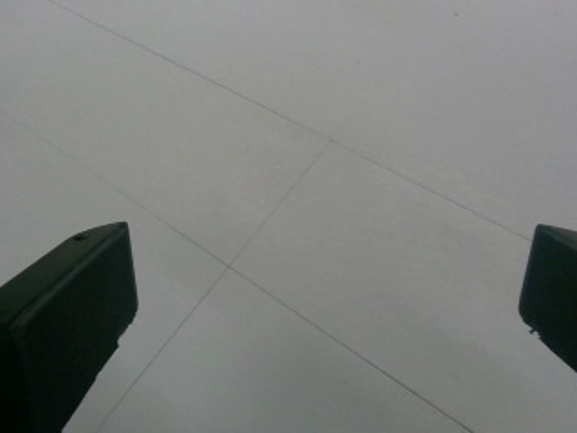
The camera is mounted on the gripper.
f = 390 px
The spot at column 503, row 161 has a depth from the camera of 211 mm.
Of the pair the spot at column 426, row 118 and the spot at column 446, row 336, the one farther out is the spot at column 426, row 118.
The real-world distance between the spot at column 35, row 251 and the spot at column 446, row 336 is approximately 206 mm.
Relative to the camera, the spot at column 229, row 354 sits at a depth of 172 mm.
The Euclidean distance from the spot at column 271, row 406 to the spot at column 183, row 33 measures 249 mm.
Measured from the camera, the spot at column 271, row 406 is 161 mm away.
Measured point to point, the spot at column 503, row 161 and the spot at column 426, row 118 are 49 mm apart.
